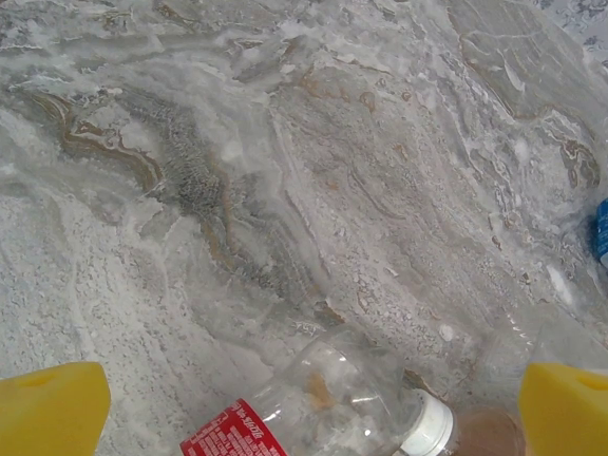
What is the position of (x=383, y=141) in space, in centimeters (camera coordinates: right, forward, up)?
(5.6, 28.9, 6.0)

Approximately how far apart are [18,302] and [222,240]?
101 mm

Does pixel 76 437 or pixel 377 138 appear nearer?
pixel 76 437

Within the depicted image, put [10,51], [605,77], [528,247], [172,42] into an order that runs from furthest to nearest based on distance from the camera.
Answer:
[605,77]
[528,247]
[172,42]
[10,51]

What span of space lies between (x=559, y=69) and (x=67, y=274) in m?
0.435

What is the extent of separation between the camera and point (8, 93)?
8.48 inches

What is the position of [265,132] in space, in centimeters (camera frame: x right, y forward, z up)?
(-2.4, 26.0, 6.0)

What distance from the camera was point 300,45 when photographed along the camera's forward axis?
28.7 centimetres

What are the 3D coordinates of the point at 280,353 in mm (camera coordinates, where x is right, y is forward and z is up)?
(-13, 227, -69)

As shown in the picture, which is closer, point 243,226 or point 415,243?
point 243,226

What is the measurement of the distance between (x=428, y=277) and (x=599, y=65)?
317 mm

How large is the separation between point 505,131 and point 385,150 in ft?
0.392

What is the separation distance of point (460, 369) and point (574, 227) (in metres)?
0.167

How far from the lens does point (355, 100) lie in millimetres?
291

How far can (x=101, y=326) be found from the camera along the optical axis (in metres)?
0.201

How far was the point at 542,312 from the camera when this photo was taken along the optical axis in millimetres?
297

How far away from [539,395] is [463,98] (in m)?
0.292

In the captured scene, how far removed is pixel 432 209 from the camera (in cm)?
28.8

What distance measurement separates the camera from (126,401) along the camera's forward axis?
7.72 inches

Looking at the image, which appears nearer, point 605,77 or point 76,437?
point 76,437

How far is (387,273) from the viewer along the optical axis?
0.263 m

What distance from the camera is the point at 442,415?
0.198 m

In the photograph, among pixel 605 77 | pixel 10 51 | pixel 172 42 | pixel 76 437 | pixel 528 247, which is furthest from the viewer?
pixel 605 77
